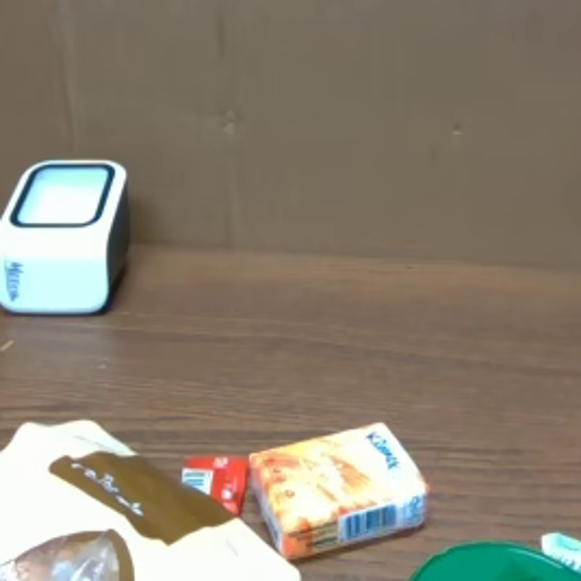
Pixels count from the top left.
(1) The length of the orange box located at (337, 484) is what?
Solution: 7.7 cm
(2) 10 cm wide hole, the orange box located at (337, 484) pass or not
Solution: yes
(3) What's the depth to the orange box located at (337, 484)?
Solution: 33.0 cm
